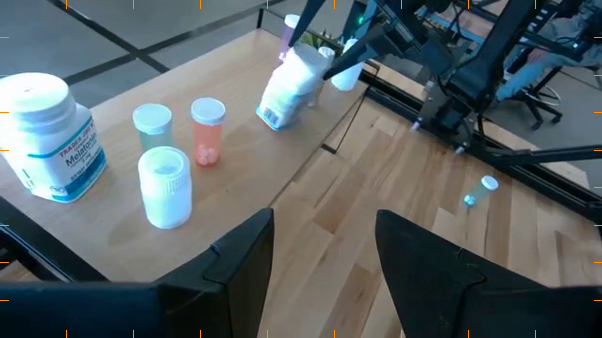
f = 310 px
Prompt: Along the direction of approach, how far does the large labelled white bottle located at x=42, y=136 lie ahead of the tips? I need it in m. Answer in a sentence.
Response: Measured along the approach axis, the fingertips are short of the large labelled white bottle located at x=42, y=136 by 0.083 meters.

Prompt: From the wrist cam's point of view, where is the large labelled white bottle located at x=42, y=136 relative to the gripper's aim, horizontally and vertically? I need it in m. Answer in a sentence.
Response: For a straight-on approach to the large labelled white bottle located at x=42, y=136, shift the end effector 0.169 meters to the left and 0.013 meters up.

